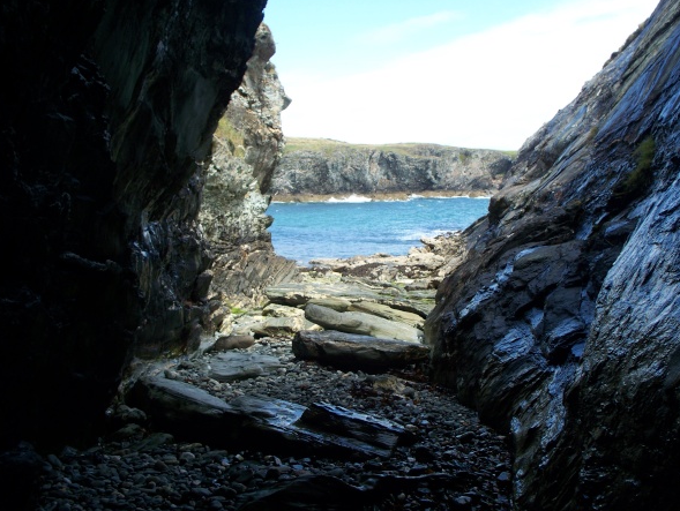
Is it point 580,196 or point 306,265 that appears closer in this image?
point 580,196

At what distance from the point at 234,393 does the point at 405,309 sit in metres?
10.5

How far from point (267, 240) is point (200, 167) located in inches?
455

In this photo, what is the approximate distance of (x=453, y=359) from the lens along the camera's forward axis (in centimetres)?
1216

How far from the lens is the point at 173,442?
8.80 meters

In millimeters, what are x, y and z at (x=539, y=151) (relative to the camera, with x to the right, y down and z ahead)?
(8415, -4379, 25213)

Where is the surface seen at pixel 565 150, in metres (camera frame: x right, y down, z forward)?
(7.63, -3.56, 20.29)

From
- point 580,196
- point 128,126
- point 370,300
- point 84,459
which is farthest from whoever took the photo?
point 370,300

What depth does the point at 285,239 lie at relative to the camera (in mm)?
62956

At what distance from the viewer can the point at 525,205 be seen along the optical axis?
58.8 ft

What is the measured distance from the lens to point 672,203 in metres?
6.78

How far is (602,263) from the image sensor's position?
9.51 metres

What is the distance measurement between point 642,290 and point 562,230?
7.04m

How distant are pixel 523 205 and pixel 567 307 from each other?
9470mm

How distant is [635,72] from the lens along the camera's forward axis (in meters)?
17.8

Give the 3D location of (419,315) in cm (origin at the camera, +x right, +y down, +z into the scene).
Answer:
(265, 200, 1989)

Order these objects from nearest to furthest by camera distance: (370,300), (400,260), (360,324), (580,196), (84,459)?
(84,459) → (580,196) → (360,324) → (370,300) → (400,260)

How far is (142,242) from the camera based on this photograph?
39.8 feet

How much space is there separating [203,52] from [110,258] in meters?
5.91

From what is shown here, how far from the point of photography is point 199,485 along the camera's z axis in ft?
23.9

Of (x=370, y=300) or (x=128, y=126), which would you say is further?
(x=370, y=300)

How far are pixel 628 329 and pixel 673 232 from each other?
1.21m

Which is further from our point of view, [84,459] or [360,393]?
[360,393]
